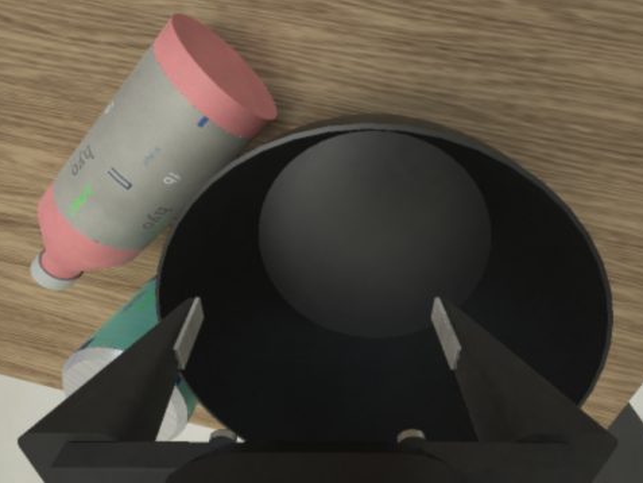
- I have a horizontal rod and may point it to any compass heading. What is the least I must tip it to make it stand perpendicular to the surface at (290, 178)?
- 90°
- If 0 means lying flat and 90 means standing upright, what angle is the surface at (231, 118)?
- 40°
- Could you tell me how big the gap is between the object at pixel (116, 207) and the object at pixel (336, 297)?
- 1.1 cm
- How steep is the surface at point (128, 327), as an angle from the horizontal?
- 90°
